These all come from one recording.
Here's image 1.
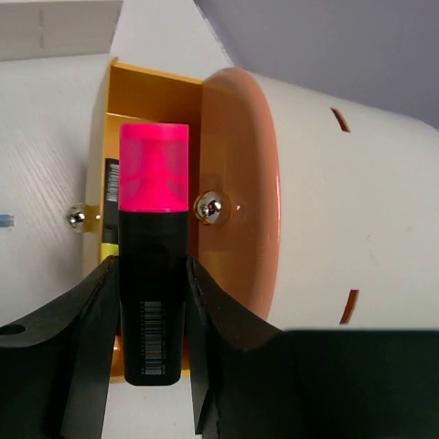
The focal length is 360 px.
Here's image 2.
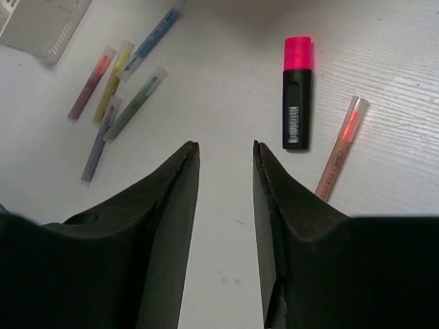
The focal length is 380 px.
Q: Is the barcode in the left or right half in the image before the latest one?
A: left
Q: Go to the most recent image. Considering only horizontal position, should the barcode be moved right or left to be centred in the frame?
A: left
